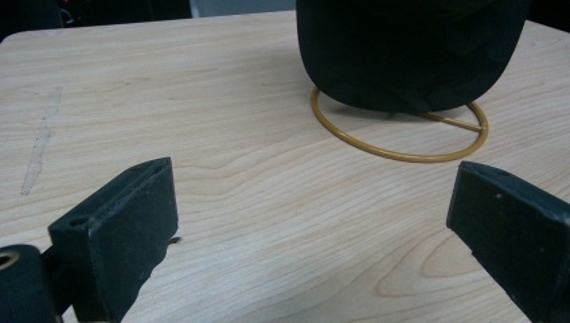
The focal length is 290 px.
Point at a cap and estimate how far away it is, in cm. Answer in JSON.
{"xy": [409, 50], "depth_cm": 22.1}
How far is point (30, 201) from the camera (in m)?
0.183
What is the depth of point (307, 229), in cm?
17.3
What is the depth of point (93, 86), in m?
0.293
